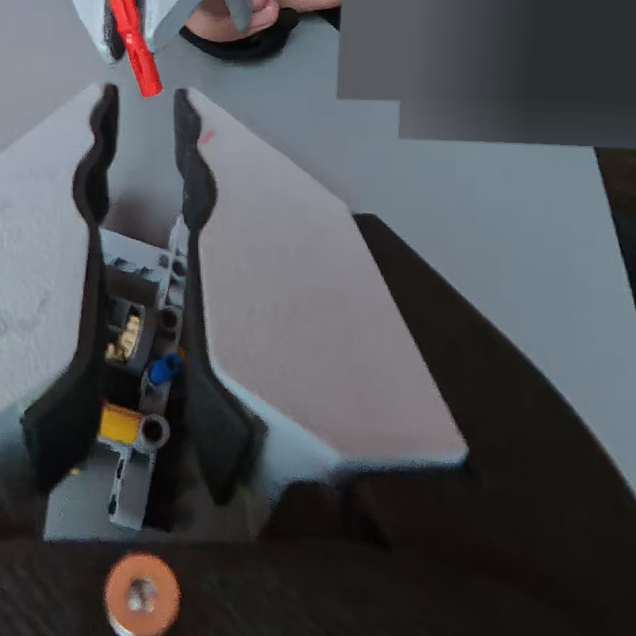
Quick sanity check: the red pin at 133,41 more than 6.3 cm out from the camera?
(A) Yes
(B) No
(A)
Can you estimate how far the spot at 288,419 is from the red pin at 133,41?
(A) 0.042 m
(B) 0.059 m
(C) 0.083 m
(C)
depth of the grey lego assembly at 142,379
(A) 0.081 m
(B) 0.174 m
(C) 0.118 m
(B)
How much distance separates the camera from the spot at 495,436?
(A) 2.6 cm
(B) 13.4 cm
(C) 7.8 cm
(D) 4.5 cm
(C)
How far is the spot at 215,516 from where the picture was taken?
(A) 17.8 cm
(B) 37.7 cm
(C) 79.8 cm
(A)
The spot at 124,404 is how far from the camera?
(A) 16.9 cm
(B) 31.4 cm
(A)
